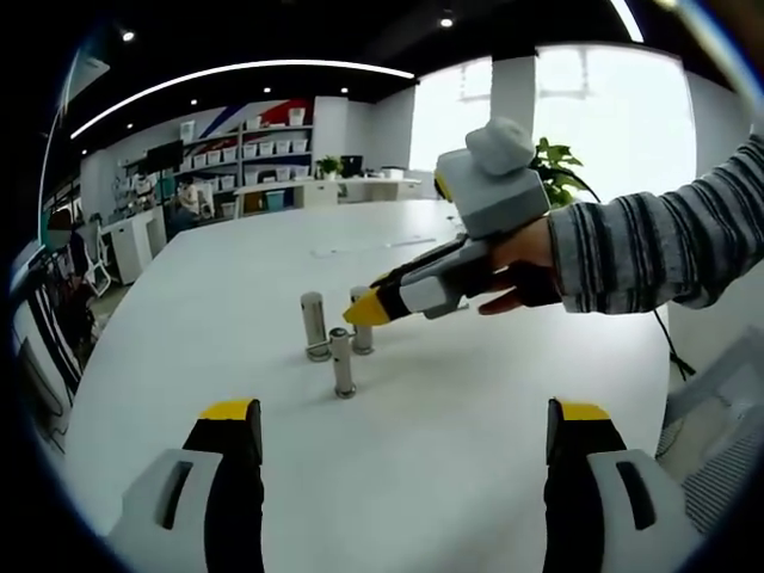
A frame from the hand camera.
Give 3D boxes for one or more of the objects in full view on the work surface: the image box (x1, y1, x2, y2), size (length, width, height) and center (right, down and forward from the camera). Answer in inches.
silver metal cylinder: [329, 327, 356, 399], [0.6, 0.4, 2.5], [-1.2, 2.4, 7.2] in

